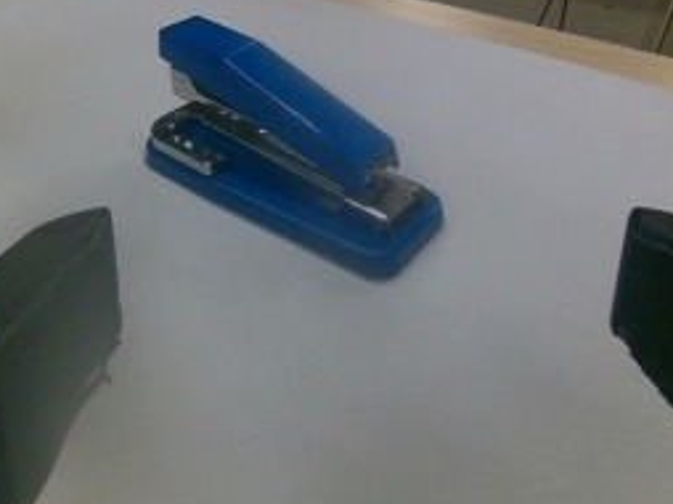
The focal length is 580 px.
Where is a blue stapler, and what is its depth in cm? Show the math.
Pixel: (263, 144)
Edges: (173, 90), (441, 224)
Size in the image = √((441 − 173)² + (224 − 90)²) = 300 px
True size ≈ 13.2 cm
Distance from the camera = focal length × true size ÷ size in the image = 580 × 13.2 ÷ 300 = 25.5 cm
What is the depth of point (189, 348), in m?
0.185
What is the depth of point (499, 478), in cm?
15.2
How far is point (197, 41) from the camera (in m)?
0.236
